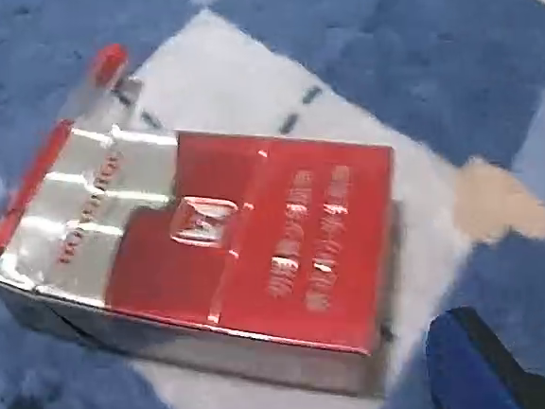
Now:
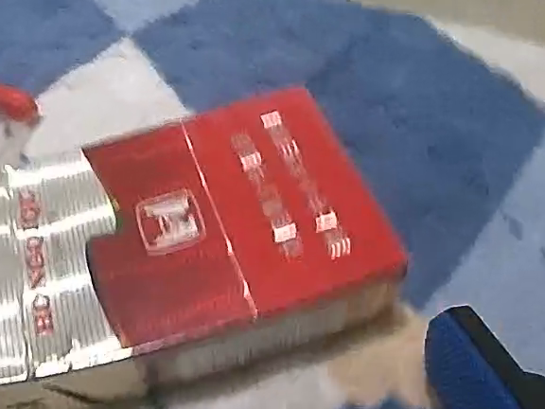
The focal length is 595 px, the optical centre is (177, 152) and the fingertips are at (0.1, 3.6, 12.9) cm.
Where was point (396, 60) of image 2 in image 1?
out of view
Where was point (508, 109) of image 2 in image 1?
[531, 17]
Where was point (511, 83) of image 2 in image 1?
out of view
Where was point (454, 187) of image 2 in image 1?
[504, 79]
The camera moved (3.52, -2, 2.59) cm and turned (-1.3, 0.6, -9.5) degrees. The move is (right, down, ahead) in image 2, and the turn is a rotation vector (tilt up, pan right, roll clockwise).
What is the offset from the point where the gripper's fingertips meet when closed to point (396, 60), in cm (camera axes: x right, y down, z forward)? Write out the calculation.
Same point in image 1: out of view, so can't triangulate
Depth ≈ 19.5 cm
Right of the camera ≈ 7.6 cm
Down from the camera ≈ -3.2 cm
From the fingertips = (right, down, depth) - fingertips = (7.6, -3.2, 19.5) - (0.1, 3.6, 12.9) = (7.5, -6.8, 6.6) cm
Between the fingers? no
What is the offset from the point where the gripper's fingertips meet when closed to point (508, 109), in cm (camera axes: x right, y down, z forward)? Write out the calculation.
Same point in image 1: (531, 17)
Lens distortion: too large to triangulate
Depth ≈ 18.0 cm
Right of the camera ≈ 11.3 cm
Down from the camera ≈ -1.5 cm
From the fingertips = (right, down, depth) - fingertips = (11.3, -1.5, 18.0) - (0.1, 3.6, 12.9) = (11.2, -5.1, 5.1) cm
Between the fingers? no
